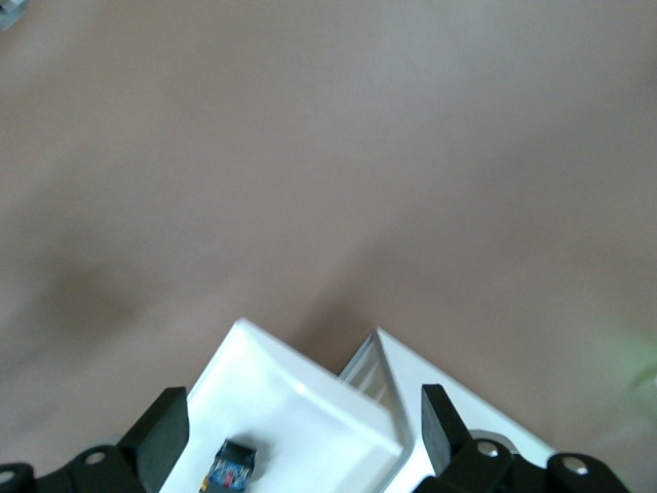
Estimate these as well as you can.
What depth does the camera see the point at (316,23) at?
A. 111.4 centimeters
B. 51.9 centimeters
B.

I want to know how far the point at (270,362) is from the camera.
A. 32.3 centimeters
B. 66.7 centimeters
A.

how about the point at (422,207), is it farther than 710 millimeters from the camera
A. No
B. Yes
A.

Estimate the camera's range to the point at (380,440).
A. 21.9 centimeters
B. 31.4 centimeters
B.

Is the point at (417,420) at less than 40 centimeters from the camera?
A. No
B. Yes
B.

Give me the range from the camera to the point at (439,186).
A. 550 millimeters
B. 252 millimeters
A.

